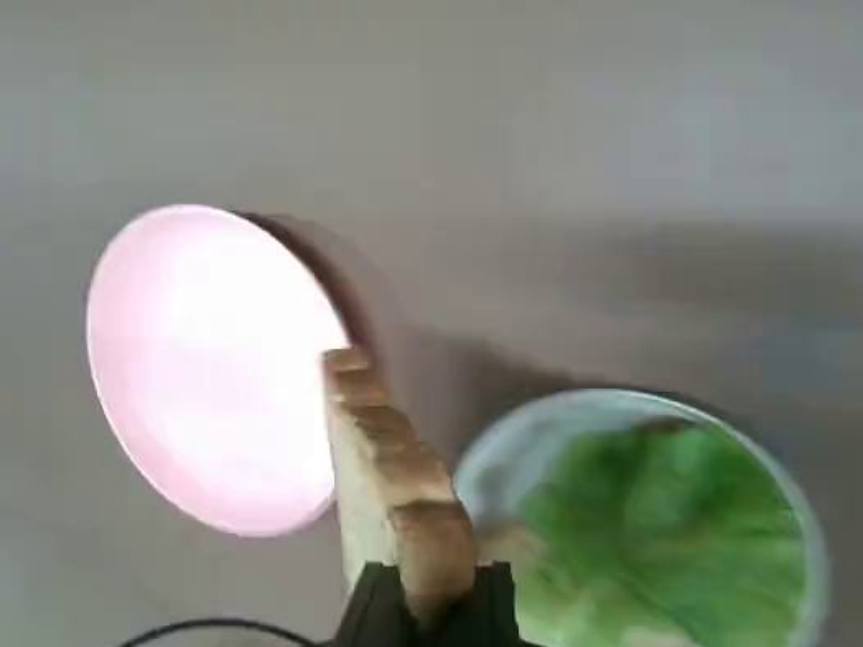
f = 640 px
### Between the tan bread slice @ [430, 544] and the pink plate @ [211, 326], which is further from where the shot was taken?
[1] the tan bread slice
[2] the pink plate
2

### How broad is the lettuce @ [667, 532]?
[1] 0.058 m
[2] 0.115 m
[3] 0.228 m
2

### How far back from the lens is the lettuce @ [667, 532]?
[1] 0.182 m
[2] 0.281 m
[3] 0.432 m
2

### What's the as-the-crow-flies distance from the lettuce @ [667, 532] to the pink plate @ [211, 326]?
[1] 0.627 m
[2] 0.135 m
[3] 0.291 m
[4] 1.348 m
3

